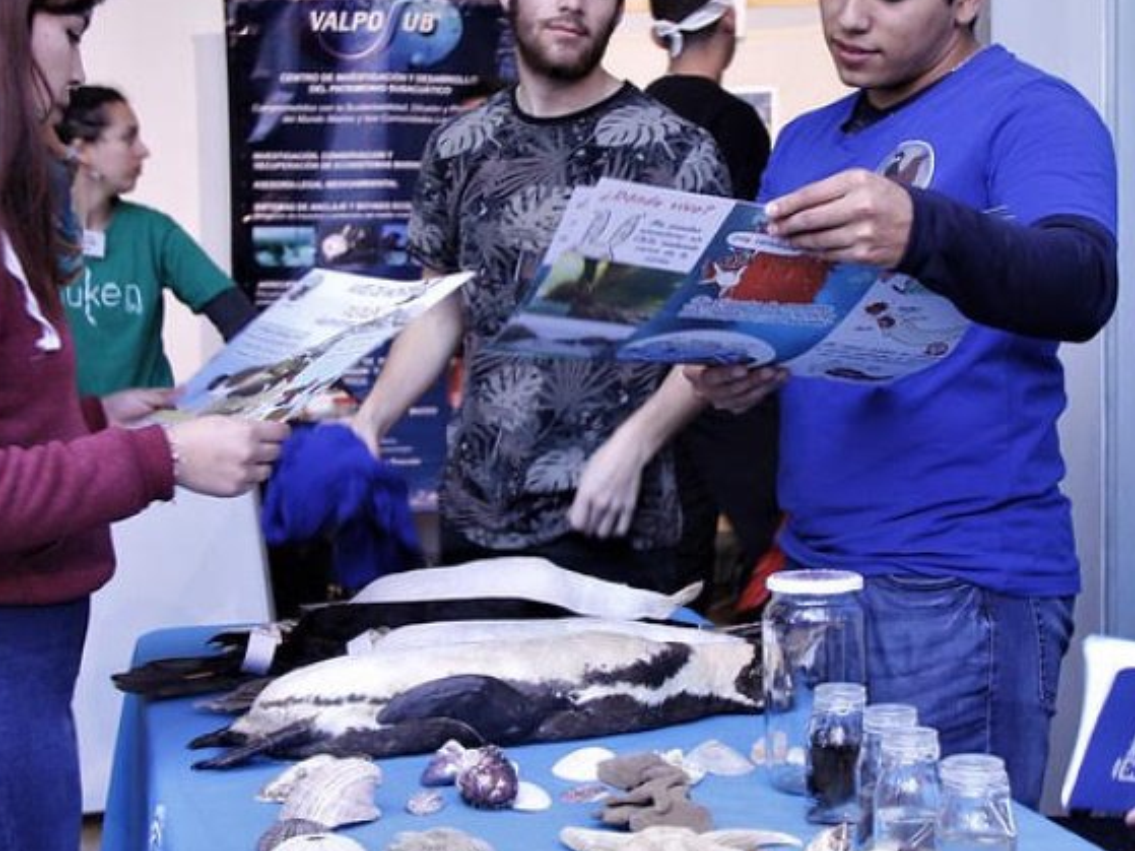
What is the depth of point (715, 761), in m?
1.629
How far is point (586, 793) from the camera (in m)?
1.546
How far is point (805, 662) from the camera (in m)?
1.613
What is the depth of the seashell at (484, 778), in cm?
151.9
